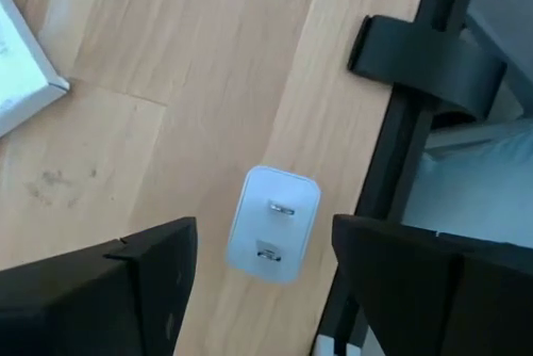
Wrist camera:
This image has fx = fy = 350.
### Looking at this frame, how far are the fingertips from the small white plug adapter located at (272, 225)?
0.2 inches

